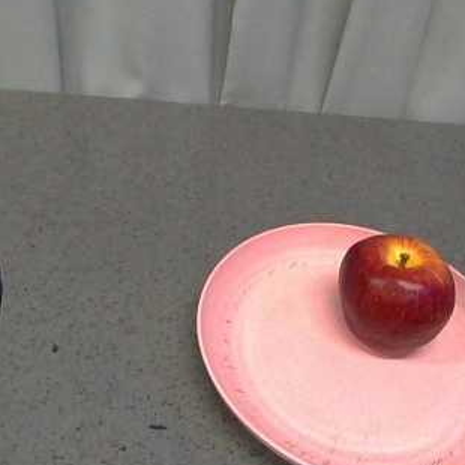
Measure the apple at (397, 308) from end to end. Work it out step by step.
Physical size: about 8.3 cm
Edge pixels: (397, 234), (397, 354)
Apparent size = 354 - 234 = 120 px
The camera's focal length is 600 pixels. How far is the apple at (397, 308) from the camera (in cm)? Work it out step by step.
Distance from the camera = focal length * physical size / apparent size = 600 * 8.3 / 120 = 41.5 cm
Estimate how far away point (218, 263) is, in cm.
50.8
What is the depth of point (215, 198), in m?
0.584
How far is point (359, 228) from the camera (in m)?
0.509
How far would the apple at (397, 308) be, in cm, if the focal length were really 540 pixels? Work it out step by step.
Distance from the camera = focal length * physical size / apparent size = 540 * 8.3 / 120 = 37.4 cm
